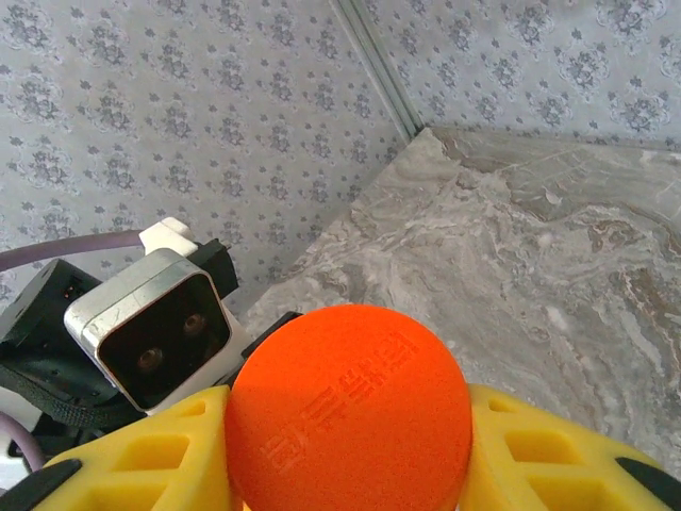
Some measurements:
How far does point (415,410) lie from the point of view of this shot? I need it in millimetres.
Roughly 78mm.
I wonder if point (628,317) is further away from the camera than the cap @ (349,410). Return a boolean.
true
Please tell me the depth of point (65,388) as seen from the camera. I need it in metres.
0.186m from the camera.
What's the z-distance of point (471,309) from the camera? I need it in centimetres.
It's roughly 49.1cm from the lens.
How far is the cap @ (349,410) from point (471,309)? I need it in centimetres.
Somewhere around 44.1cm.
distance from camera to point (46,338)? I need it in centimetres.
18.8cm.
